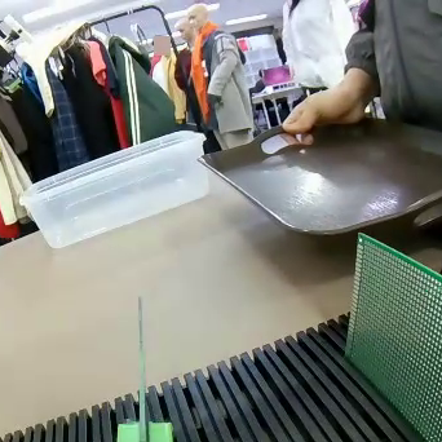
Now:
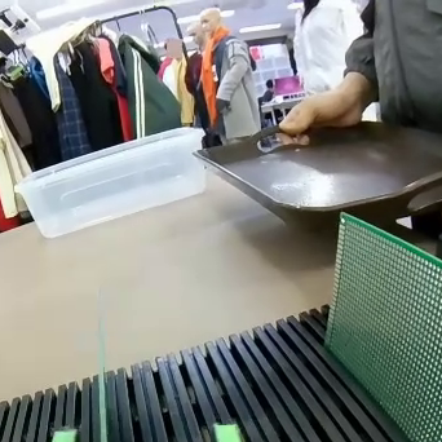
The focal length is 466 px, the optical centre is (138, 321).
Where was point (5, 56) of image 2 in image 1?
[2, 68]
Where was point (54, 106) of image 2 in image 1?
[48, 111]
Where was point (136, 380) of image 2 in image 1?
[167, 397]
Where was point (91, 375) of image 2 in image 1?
[122, 394]
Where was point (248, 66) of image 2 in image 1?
[238, 60]
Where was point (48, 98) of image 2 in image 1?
[42, 104]
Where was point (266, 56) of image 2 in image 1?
[254, 47]
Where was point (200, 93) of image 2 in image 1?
[192, 89]
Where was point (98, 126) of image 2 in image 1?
[93, 129]
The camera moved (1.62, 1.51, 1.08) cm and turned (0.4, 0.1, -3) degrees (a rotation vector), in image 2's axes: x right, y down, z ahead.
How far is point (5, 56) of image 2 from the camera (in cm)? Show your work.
Same point in image 1: (2, 68)
Lens distortion: too large to triangulate
Depth: about 71.6 cm
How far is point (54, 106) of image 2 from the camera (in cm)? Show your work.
Same point in image 1: (48, 111)
Lens distortion: too large to triangulate
Depth: about 176.7 cm
